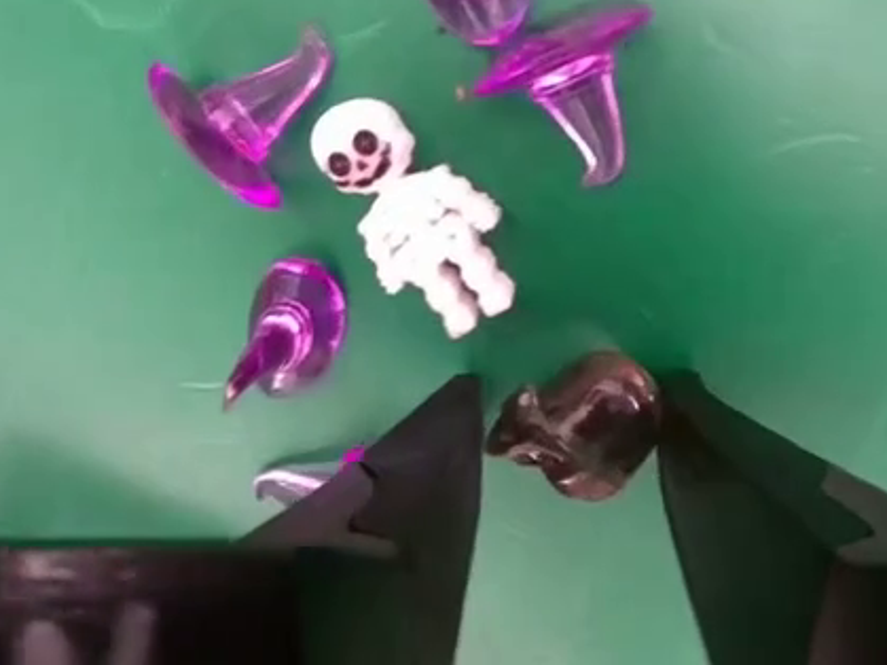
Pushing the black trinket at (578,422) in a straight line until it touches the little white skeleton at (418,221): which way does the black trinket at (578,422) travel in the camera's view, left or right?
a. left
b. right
a. left
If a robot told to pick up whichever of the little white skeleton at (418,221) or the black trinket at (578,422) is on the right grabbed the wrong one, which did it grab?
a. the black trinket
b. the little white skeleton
b. the little white skeleton
